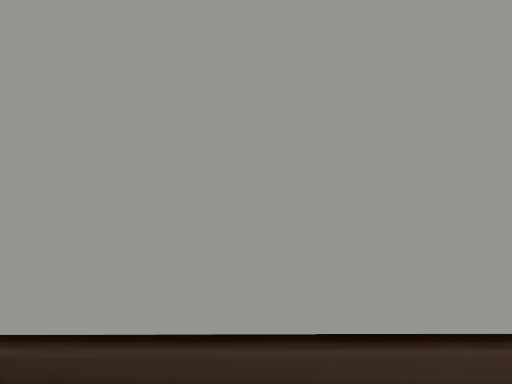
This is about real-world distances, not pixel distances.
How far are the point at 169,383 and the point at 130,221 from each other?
101 millimetres

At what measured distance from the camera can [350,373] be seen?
0.245 meters

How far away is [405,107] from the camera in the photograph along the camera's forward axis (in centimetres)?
25.0

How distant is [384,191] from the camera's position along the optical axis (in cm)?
25.5

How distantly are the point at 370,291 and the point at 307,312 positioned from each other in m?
0.040

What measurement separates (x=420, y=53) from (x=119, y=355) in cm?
25.2

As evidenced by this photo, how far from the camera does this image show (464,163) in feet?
0.817

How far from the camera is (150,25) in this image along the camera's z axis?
0.261 metres

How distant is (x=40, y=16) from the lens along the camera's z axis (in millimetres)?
268

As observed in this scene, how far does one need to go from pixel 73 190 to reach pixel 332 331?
0.186m

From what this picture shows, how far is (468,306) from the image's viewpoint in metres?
0.255

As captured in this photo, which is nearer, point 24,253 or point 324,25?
point 324,25

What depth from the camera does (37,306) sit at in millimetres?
282

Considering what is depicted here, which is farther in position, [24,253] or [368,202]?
[24,253]

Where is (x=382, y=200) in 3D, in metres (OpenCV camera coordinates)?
(0.075, 0.005, 0.255)

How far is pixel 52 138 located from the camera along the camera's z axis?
27.3 centimetres

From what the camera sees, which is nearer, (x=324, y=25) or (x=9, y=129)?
(x=324, y=25)

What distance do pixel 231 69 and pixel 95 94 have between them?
0.286ft

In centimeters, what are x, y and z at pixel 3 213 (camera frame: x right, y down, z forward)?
(-16.5, 1.4, 28.0)

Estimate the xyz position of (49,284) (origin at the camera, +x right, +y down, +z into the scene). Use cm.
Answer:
(-13.5, 6.0, 28.0)

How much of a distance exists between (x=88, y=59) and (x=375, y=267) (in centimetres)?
21.8
